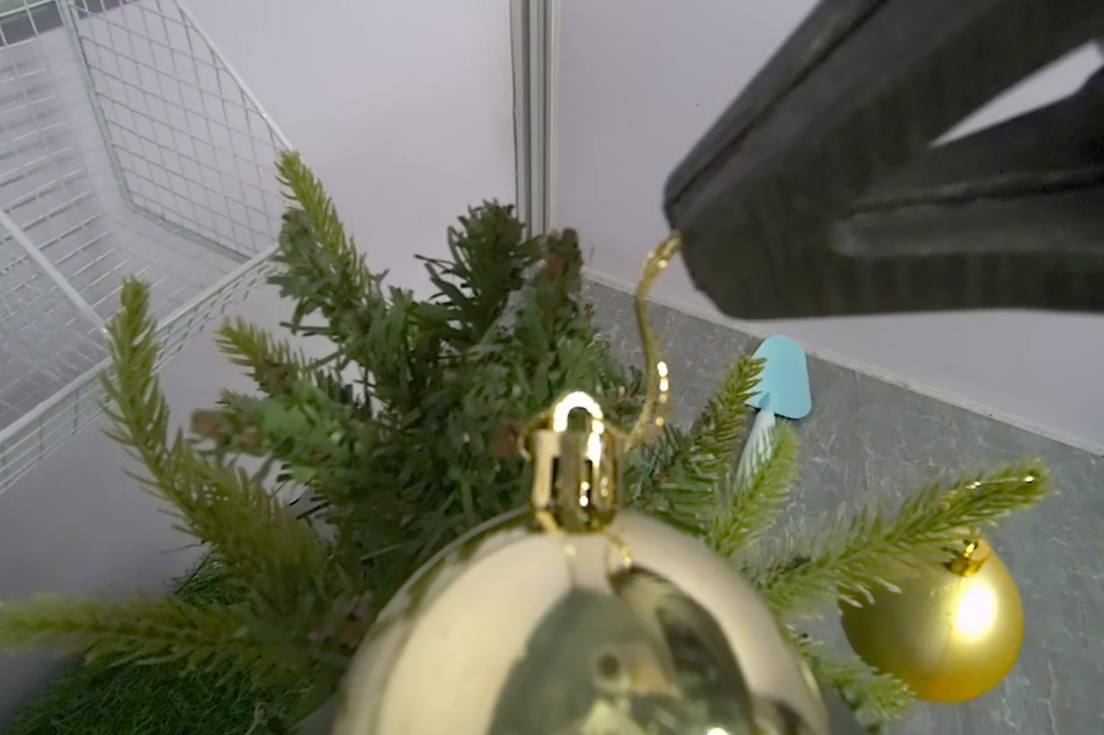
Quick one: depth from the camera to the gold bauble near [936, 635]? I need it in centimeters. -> It's about 21.8 centimeters away.
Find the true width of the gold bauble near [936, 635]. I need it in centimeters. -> About 5.1 centimeters.
